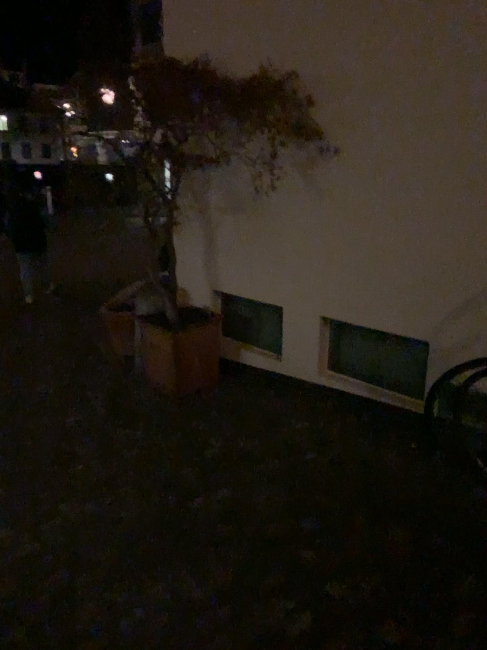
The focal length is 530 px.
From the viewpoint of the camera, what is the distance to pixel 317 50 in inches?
125

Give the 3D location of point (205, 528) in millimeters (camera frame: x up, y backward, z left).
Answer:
(-932, -2348, 164)

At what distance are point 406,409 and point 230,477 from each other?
49.3 inches

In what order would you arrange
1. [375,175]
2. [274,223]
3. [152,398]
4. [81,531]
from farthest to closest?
[152,398], [274,223], [375,175], [81,531]

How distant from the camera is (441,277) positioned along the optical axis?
9.50 ft

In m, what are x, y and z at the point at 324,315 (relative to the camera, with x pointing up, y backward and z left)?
(0.02, -3.57, -0.55)

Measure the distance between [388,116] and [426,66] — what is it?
1.02ft

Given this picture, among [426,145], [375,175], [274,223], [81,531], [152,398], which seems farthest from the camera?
[152,398]

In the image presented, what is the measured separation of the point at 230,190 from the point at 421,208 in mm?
1585

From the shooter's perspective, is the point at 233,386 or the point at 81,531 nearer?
the point at 81,531

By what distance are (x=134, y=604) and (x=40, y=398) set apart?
8.39ft

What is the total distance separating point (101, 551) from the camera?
7.29ft

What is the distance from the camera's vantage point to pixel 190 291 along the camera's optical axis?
452cm

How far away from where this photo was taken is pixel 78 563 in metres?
2.15

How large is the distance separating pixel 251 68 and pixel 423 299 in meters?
1.94

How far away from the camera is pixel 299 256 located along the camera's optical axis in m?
3.61

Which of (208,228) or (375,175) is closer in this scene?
(375,175)

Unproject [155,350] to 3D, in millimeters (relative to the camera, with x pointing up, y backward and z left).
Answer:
(-243, -3955, 656)

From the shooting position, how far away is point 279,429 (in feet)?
11.0

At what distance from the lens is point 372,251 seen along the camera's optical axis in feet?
10.5

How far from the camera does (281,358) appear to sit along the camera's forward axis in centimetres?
397

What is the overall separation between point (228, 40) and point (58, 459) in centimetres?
298
